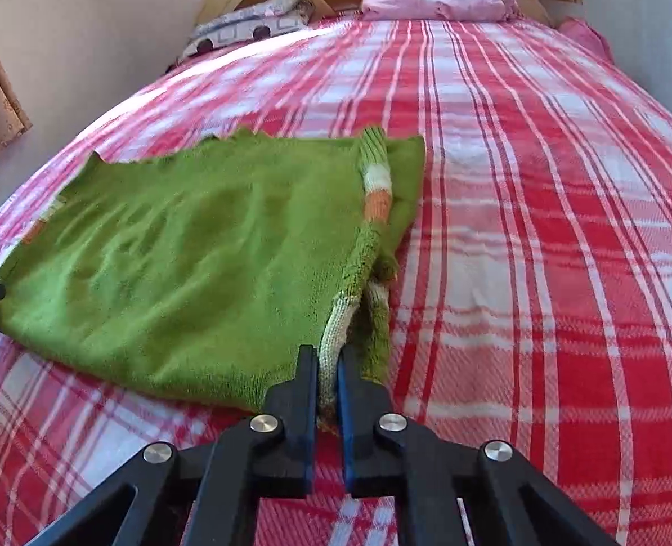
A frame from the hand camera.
Looking through the camera, the spot at pixel (473, 172) is about 27.3 cm away.
Looking through the camera, the spot at pixel (612, 260) is about 18.2 cm away.
Looking through the camera, the spot at pixel (547, 93) is about 37.3 cm away.
Looking through the camera, the spot at pixel (461, 423) is about 13.8 cm away.
Looking through the camera, the spot at pixel (147, 1) is about 136.6 cm away.
Looking through the camera, the spot at pixel (291, 545) is about 10.9 cm away.
From where the picture was taken, the spot at pixel (507, 370) is about 15.1 cm away.
